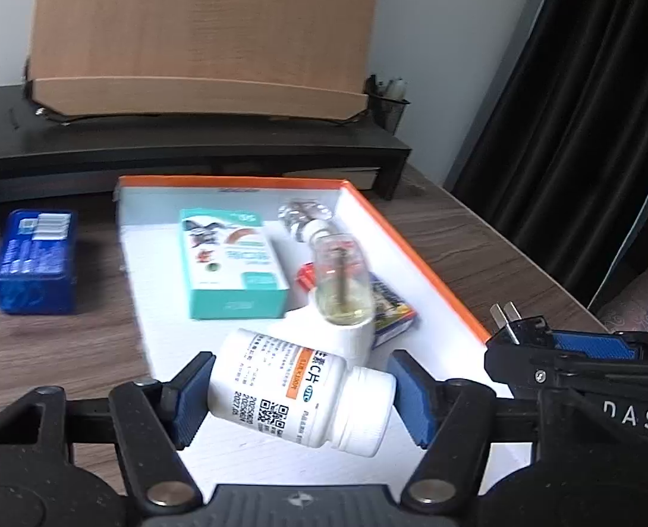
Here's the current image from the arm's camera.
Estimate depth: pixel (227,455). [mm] 234 millimetres, roughly.
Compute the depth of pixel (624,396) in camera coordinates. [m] Maybe 0.101 metres.
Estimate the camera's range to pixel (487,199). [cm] Approximately 98.3 centimetres.
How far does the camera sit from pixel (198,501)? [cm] I'd say 6.0 centimetres.
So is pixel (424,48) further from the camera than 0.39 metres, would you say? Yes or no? Yes.
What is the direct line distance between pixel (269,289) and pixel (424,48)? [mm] About 636 millimetres apart.
